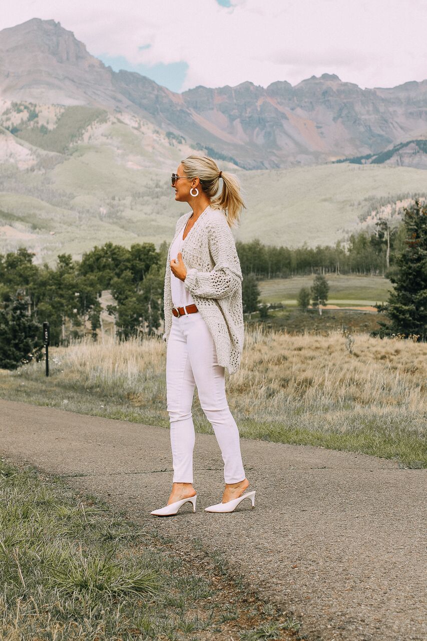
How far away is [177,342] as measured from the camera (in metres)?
4.29

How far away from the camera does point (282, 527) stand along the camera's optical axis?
392 centimetres

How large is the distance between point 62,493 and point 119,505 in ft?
1.94

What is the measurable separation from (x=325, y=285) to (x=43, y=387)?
44060 millimetres

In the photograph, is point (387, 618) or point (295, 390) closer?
point (387, 618)

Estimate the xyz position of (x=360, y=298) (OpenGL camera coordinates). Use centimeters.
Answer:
(1339, 199, -6206)

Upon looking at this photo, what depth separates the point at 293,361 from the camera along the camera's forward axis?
54.9 feet

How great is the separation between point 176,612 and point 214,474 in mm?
2769

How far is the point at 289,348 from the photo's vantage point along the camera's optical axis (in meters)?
19.1

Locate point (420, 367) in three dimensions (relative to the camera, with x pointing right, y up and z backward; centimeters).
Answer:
(508, -116, -1669)

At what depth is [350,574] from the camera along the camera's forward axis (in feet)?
10.4

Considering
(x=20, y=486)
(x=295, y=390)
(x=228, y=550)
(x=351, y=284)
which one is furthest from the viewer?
(x=351, y=284)

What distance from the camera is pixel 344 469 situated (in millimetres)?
5965

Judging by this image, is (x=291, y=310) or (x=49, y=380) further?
(x=291, y=310)

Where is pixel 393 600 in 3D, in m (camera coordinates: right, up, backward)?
(0.76, -1.19, -2.89)

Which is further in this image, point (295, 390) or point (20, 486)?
point (295, 390)

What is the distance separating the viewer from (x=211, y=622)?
9.29 feet

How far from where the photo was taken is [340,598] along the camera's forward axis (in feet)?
9.63

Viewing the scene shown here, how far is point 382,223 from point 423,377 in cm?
6322

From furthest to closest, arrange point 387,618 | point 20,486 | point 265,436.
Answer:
point 265,436
point 20,486
point 387,618

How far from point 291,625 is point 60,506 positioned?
2.13 m

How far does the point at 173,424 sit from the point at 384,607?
1891 millimetres

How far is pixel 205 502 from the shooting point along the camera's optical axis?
4641 mm
